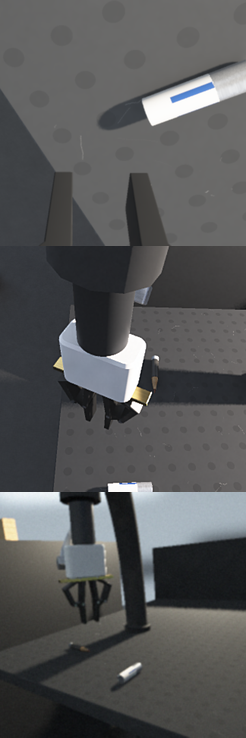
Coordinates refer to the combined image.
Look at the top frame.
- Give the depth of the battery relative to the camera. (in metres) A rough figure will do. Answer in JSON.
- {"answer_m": 0.25}
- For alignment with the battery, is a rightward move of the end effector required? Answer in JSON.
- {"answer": true}
